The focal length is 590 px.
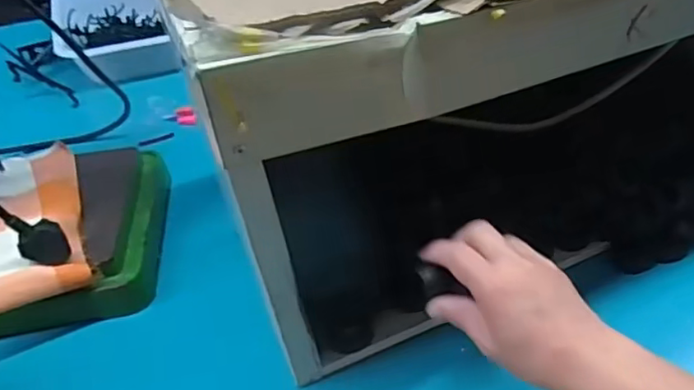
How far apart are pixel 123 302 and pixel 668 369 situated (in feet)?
1.531

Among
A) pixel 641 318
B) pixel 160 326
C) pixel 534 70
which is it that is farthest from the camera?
pixel 160 326

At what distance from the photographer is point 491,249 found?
1.277ft

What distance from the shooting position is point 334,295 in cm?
49.2

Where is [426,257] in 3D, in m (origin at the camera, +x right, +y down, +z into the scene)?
(0.059, 0.045, 0.423)

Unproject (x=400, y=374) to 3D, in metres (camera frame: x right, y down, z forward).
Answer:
(0.046, 0.146, 0.482)

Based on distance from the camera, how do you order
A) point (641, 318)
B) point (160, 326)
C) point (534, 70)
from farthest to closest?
point (160, 326), point (641, 318), point (534, 70)

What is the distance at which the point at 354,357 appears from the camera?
1.636 ft

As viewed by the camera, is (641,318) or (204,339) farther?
(204,339)

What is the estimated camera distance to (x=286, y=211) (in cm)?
46.9

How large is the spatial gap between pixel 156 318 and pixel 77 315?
0.204 ft

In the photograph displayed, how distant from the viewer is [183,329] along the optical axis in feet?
1.930

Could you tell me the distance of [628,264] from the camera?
540 millimetres

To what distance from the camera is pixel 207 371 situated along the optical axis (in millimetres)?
567

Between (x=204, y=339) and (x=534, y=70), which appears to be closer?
(x=534, y=70)

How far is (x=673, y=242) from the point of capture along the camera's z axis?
54.6 cm

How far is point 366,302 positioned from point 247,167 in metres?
0.189

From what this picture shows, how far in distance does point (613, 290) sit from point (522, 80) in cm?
26.4

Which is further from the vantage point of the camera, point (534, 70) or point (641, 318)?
point (641, 318)

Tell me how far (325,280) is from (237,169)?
6.17 inches

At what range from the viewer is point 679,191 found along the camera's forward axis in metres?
0.565

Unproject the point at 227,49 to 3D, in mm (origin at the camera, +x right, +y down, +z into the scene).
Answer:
(-60, -77, 335)

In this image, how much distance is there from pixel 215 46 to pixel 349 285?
0.235 metres
